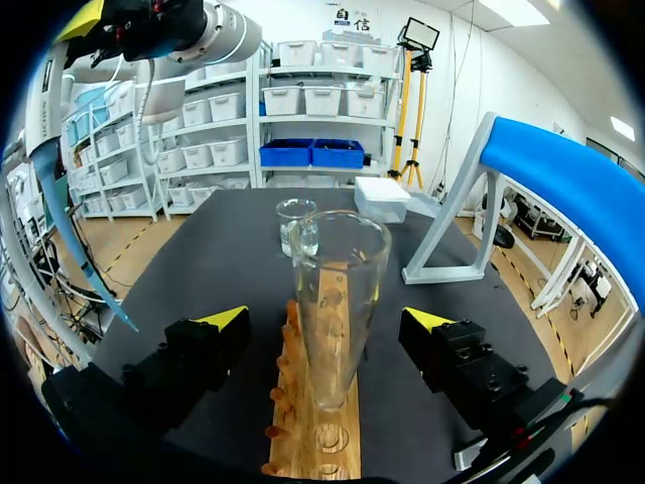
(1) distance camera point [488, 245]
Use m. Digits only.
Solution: 0.27
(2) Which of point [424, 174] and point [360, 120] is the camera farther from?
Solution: point [424, 174]
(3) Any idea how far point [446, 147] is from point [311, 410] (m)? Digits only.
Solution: 2.60
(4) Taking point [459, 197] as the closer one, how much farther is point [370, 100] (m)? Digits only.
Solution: 1.11
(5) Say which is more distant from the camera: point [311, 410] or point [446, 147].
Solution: point [446, 147]
